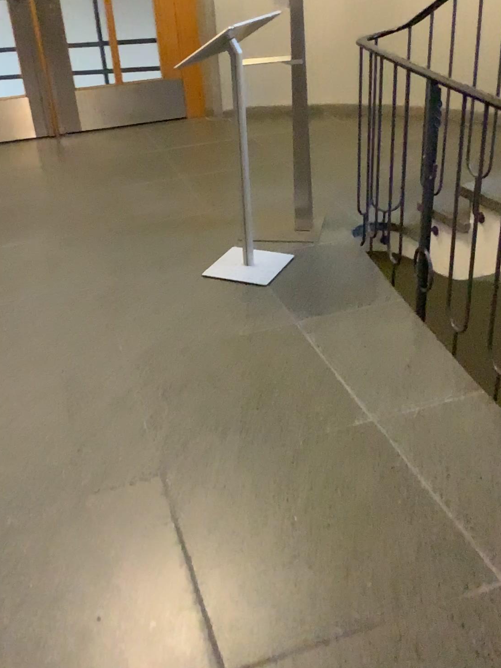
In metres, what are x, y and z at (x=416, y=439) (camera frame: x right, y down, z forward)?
(0.50, 0.32, 2.21)

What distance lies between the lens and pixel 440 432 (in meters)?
2.23

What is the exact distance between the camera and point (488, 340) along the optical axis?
7.88 ft

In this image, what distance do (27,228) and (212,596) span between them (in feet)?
8.87

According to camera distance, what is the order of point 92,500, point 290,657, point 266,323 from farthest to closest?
point 266,323 → point 92,500 → point 290,657

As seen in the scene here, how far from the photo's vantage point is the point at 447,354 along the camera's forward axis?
2567 mm

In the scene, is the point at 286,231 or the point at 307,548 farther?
the point at 286,231

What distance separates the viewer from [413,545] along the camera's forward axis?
6.07 ft

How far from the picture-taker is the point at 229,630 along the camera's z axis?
65.8 inches

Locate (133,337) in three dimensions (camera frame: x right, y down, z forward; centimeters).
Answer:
(-46, 1, 283)

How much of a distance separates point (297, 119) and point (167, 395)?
5.31 feet

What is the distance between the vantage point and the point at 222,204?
4044 millimetres

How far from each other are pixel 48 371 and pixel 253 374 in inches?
29.7

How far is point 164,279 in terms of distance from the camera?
325 centimetres

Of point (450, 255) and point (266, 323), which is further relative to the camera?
point (450, 255)

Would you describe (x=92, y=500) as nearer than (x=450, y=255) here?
Yes

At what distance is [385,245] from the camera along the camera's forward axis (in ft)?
11.3

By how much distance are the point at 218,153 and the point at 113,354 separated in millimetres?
2505

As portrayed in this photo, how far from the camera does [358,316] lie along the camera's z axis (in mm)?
2856

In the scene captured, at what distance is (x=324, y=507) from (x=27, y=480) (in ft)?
2.85

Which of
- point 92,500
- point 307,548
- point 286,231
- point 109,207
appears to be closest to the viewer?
point 307,548

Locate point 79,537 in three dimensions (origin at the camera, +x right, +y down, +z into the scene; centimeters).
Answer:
(-45, 54, 193)

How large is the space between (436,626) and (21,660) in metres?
0.92
